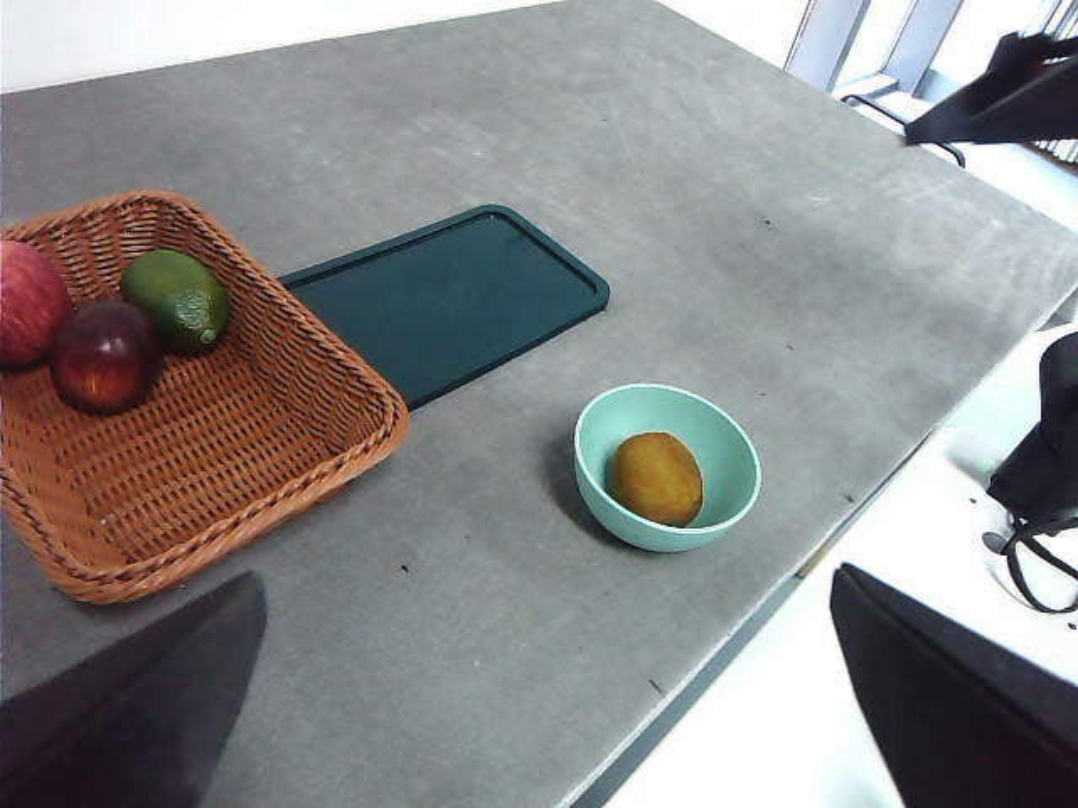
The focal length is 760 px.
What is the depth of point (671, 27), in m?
1.12
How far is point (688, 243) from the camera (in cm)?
74.5
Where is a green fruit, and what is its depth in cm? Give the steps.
Pixel: (177, 298)
Opposite edges: (143, 254), (216, 341)
Size in pixels = √((216 - 143)² + (341 - 254)²) = 114 px
True size ≈ 7.3 cm
Distance from the camera = focal length × true size / size in pixels = 760 × 7.3 / 114 = 48.7 cm
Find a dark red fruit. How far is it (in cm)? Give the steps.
Pixel: (106, 354)
Opposite edges: (77, 409), (135, 305)
Size in pixels = √((135 - 77)² + (409 - 305)²) = 119 px
True size ≈ 7.1 cm
Distance from the camera = focal length × true size / size in pixels = 760 × 7.1 / 119 = 45.3 cm
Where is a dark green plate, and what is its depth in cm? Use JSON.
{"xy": [442, 298], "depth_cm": 61.8}
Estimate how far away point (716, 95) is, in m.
0.99
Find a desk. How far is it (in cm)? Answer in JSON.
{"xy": [556, 558], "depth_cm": 47.5}
